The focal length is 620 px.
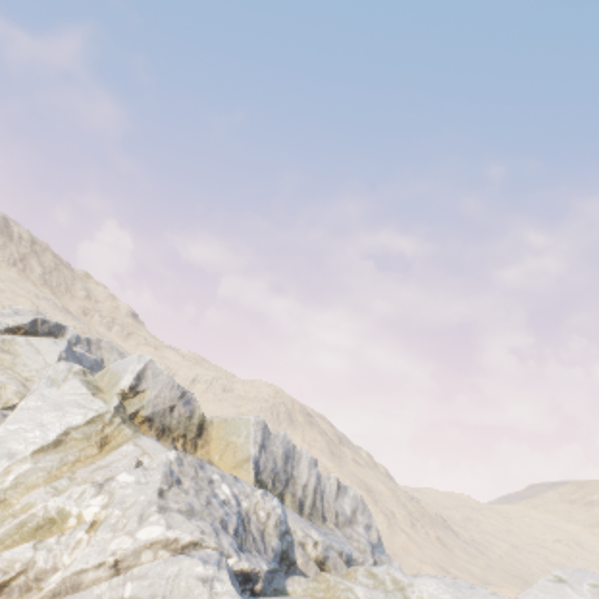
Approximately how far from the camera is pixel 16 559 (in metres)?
16.1

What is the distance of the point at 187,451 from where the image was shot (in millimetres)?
28810

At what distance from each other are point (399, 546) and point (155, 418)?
41.9 meters

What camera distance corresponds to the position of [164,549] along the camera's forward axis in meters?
16.2

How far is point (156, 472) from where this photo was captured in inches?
753

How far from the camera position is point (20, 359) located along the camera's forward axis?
111 feet

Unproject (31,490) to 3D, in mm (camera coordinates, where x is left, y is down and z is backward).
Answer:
(11148, 7977, -23646)

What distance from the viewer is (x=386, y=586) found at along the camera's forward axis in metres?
20.7

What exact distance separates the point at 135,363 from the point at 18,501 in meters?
8.65

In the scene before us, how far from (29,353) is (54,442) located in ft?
37.2

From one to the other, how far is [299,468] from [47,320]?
20.9m

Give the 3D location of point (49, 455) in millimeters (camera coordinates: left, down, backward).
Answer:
(10843, 6812, -24880)

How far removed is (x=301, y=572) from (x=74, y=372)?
15.4 metres

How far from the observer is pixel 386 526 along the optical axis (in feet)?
209

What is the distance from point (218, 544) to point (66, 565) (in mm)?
4426

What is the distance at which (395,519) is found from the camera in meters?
69.1

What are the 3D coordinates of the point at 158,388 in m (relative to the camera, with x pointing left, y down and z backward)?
(6.94, 4.50, -29.20)

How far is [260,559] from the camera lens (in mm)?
19884
